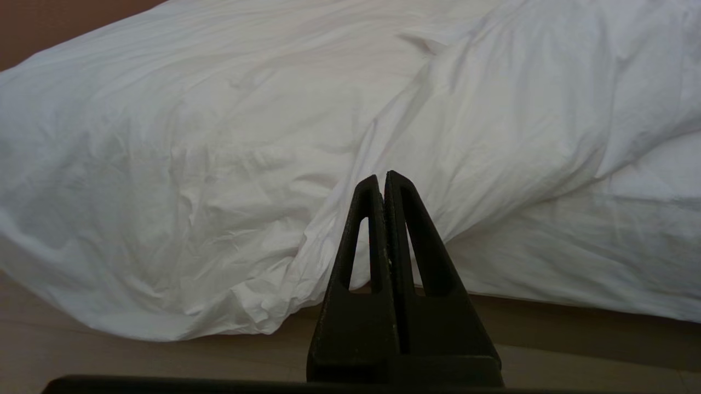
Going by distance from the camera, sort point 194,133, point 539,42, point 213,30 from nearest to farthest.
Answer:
point 539,42 → point 194,133 → point 213,30

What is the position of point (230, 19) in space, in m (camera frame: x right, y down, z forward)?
(-0.291, -0.426, 0.832)

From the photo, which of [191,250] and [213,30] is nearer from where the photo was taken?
[191,250]

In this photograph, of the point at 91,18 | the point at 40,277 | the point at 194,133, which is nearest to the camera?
the point at 194,133

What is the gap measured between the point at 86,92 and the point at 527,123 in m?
0.682

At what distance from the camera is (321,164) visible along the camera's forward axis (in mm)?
490

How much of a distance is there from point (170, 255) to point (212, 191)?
141 millimetres

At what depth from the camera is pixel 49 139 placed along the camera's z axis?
1.894ft

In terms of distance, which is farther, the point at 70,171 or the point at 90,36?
the point at 90,36

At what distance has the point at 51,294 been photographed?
0.675m

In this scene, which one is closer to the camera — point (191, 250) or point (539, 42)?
point (539, 42)

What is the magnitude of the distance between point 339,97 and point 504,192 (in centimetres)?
27.0

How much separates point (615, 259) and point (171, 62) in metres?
0.798

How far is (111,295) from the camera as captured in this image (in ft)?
2.173

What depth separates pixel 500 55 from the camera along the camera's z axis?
475mm

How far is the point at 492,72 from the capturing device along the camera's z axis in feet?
1.528

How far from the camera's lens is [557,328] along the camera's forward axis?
853 mm

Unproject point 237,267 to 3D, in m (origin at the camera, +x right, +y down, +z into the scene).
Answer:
(-0.169, 0.097, 0.520)

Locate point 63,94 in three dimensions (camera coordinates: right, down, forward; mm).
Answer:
(-493, -180, 595)

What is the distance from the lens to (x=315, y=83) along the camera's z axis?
1.804 ft

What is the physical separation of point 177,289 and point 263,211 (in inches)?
8.88

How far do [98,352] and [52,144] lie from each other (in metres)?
0.579

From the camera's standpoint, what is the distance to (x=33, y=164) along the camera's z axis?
1.894 ft
